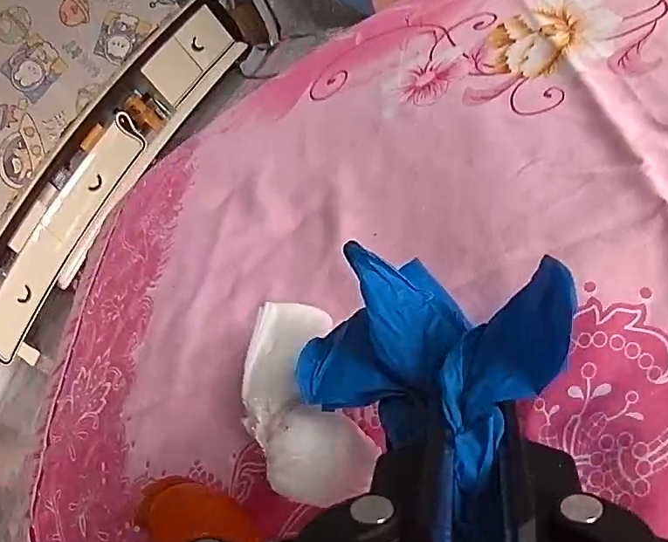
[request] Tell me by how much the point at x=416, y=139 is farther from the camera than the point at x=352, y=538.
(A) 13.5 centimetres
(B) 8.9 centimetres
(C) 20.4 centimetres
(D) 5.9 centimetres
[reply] C
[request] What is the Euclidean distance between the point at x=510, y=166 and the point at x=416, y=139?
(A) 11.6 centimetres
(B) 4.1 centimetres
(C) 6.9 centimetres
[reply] C
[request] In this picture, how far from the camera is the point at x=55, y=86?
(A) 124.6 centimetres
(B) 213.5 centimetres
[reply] B
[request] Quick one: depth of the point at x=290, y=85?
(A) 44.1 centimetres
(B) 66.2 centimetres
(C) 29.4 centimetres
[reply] A
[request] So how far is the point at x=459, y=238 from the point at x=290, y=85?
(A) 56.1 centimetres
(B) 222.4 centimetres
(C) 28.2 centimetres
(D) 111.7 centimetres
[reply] C
